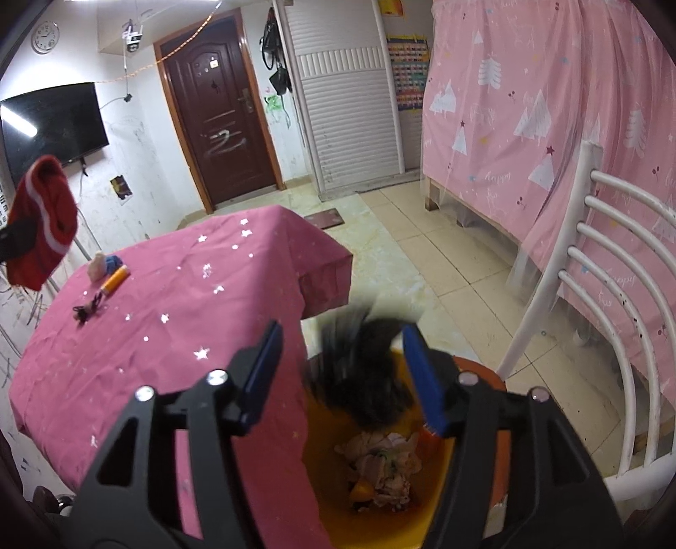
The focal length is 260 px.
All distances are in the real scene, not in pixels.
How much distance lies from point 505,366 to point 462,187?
1.103m

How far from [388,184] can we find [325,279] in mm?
1922

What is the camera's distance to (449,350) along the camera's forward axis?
36.16 inches

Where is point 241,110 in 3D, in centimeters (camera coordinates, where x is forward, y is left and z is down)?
(206.8, 99.0, -151.5)

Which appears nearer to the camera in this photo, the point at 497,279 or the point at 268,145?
the point at 497,279

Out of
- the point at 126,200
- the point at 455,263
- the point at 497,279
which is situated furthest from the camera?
the point at 126,200

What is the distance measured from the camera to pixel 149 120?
1729 mm

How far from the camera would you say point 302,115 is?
5.527 ft

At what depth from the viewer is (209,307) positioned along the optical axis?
0.671 feet

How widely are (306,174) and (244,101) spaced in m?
1.029

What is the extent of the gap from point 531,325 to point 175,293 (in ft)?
1.591

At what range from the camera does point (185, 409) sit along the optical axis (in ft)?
0.204

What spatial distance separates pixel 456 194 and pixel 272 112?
6.091 feet

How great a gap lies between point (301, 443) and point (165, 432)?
0.546 feet

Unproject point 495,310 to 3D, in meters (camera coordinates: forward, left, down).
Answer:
(1.005, -0.679, 0.195)

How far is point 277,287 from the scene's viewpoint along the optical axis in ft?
0.828

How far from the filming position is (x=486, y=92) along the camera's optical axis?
88.6 cm

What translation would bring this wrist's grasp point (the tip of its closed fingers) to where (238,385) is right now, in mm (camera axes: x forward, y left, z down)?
(-55, 35, 2)

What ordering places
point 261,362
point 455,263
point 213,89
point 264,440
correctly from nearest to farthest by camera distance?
point 261,362 → point 264,440 → point 455,263 → point 213,89

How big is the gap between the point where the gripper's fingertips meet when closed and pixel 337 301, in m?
0.392

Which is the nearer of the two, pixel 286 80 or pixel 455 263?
pixel 455 263

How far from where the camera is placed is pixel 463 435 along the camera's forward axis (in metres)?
0.053

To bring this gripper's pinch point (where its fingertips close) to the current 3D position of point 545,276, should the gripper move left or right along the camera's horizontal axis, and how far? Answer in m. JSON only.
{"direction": "right", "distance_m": 0.284}

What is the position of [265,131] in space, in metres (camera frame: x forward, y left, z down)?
(2.189, 0.746, -1.298)

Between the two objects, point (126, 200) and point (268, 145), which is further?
point (268, 145)

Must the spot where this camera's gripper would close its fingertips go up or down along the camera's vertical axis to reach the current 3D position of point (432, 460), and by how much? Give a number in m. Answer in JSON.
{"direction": "down", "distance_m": 0.261}

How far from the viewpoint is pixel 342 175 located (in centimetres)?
205.4
